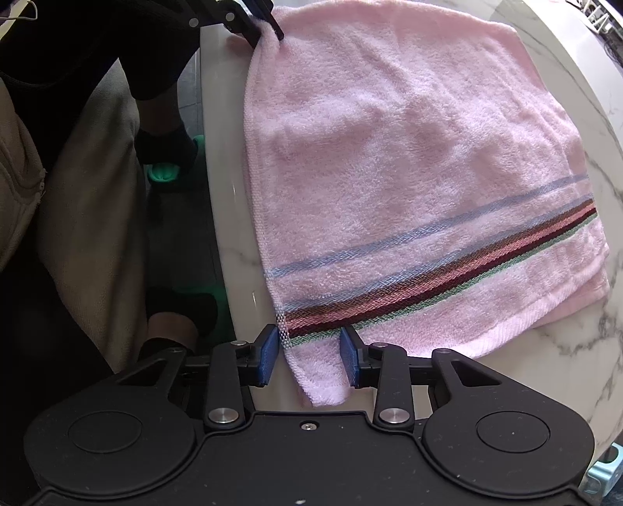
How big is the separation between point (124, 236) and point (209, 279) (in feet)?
0.95

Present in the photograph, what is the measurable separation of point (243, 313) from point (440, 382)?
0.12 m

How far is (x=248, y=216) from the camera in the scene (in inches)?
6.93

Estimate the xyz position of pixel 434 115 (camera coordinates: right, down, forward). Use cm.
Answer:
(8.6, -10.0, 16.9)

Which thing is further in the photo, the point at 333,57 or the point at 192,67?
the point at 192,67

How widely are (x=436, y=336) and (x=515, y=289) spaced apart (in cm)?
6.9

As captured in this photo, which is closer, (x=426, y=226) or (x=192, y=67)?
(x=426, y=226)

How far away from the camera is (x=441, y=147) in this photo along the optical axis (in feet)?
0.55

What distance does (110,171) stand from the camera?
11.33 inches

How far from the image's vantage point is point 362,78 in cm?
17.5

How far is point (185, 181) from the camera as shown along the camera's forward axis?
21.94 inches

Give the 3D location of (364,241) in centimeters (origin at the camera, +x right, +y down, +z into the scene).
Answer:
(3.1, -1.2, 16.4)

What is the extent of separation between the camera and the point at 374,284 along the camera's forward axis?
0.16m

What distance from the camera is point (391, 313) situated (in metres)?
0.16

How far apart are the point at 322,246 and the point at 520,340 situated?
171 millimetres

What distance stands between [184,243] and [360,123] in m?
0.52

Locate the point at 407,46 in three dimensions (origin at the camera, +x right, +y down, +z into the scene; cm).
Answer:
(8.1, -17.6, 18.1)

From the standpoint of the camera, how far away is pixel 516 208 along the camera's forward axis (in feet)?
0.55

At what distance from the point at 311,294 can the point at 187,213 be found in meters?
0.52

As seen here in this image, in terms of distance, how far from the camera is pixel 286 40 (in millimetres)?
177
